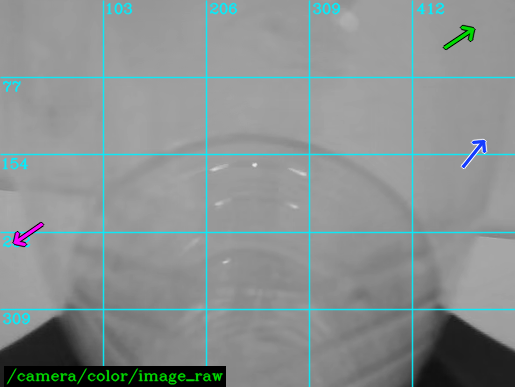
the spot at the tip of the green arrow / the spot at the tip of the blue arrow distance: 8.9 cm
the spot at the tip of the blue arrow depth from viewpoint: 33.7 cm
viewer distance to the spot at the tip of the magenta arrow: 35.1 cm
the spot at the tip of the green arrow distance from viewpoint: 29.2 cm
